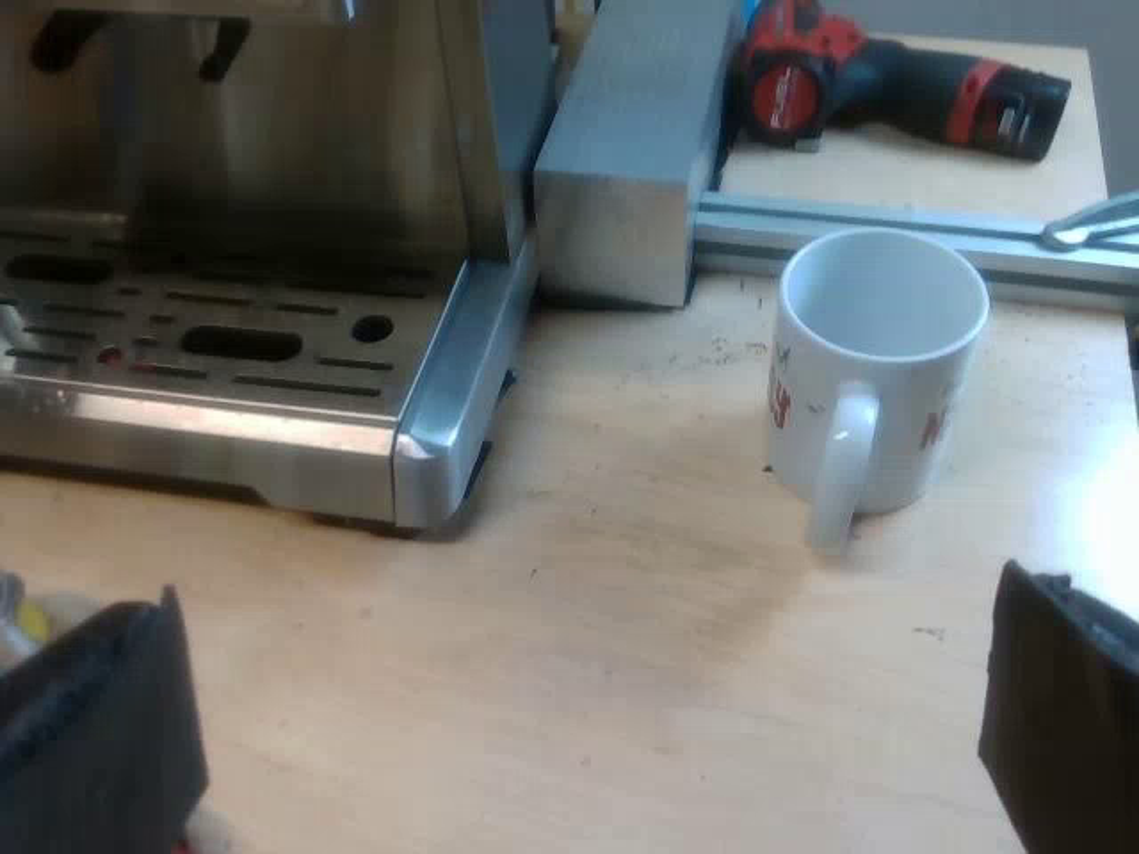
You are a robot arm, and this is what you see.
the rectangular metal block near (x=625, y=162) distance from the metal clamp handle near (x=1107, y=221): 0.25 metres
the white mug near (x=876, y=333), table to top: 0.09 metres
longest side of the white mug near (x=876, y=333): 0.13 metres
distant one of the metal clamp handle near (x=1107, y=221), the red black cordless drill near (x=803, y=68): the red black cordless drill
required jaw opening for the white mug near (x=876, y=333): 0.08 metres
